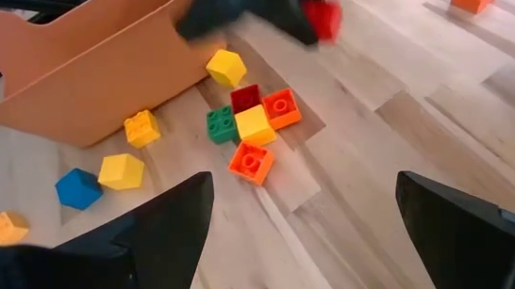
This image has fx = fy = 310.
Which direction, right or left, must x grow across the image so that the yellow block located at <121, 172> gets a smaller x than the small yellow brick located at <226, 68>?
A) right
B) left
A
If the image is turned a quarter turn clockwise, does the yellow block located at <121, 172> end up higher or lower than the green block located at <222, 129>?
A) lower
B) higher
B
